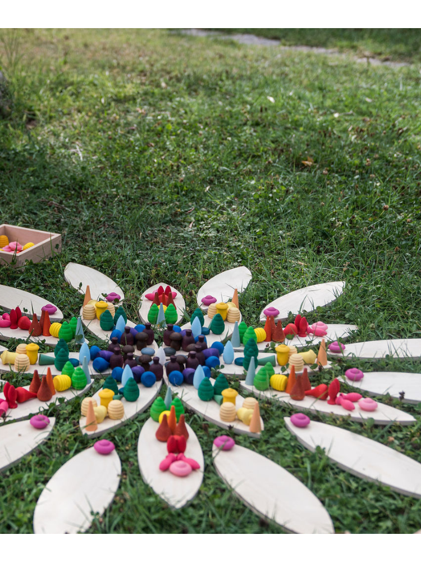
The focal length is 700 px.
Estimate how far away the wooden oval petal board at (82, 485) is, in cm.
194.6
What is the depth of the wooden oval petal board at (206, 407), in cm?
230.9
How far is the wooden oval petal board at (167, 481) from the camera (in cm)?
200.4
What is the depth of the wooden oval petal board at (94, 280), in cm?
331.2
